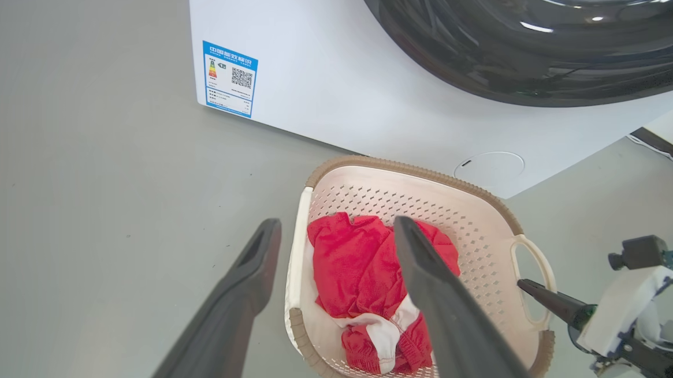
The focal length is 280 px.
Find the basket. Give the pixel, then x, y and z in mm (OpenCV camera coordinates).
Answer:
(412, 172), at (105, -23, 395)

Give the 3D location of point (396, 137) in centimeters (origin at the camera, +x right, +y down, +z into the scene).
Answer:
(9.6, -8.4, 46.7)

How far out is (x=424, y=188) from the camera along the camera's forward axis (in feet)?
1.376

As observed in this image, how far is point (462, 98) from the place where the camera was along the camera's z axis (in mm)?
389

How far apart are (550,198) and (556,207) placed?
0.028 m

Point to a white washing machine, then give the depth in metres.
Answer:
(349,70), 0.371 metres

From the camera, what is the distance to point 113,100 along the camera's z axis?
1.363 feet

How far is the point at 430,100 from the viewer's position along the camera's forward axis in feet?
1.304

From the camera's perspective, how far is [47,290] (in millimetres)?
289

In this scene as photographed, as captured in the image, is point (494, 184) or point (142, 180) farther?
point (494, 184)

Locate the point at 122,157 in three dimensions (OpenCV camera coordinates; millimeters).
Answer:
(-285, -42, 383)

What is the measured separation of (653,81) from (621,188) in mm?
852

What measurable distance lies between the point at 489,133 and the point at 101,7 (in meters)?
0.672

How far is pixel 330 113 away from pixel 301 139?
0.281 ft

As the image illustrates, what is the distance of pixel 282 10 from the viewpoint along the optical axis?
312 millimetres

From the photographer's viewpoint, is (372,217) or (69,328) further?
(372,217)

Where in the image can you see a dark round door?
(551, 36)

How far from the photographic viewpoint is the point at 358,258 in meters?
0.404

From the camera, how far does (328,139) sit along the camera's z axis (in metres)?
0.480
